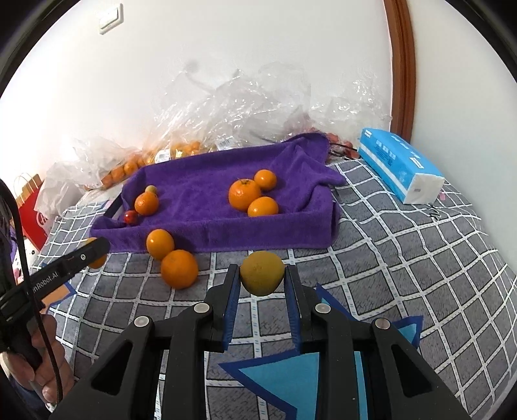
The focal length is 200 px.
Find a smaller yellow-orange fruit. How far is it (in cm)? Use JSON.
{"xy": [262, 275], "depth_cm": 10.6}
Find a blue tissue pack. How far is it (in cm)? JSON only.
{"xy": [399, 165], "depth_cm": 22.4}
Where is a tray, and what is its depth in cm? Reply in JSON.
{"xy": [200, 191], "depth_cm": 31.4}
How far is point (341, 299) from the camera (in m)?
0.154
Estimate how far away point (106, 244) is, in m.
0.156
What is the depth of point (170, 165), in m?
0.359
